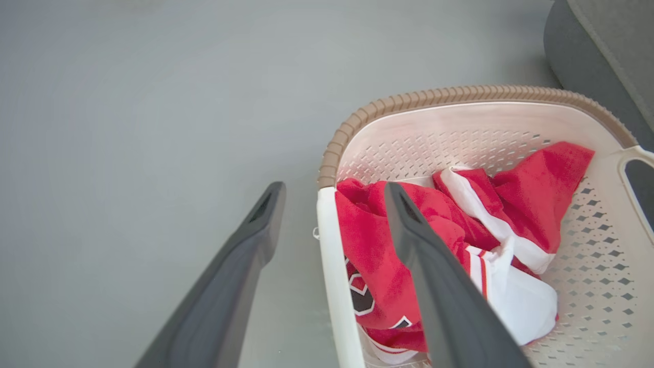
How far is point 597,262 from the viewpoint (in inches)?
7.56

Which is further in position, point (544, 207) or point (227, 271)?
point (544, 207)

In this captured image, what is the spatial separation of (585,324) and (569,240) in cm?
6.7

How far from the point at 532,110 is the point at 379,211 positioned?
14.6 centimetres

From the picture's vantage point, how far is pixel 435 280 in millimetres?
67

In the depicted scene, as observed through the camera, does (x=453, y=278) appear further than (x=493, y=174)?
No

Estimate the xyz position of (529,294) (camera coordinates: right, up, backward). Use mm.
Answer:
(163, -95, -194)

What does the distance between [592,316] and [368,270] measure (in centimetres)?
19.4

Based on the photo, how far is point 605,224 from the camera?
0.19 meters

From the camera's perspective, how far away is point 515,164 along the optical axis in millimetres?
232

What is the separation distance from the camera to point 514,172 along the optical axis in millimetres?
218

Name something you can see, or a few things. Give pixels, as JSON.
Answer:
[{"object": "laundry basket", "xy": [460, 94]}]

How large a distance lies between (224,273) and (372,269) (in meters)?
0.12

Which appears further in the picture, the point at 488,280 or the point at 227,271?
the point at 488,280

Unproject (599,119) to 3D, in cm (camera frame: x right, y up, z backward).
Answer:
(21.3, 4.5, -18.4)

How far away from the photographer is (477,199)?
0.22 m

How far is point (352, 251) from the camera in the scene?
0.552 ft

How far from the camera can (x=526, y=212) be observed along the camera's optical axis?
0.21 meters
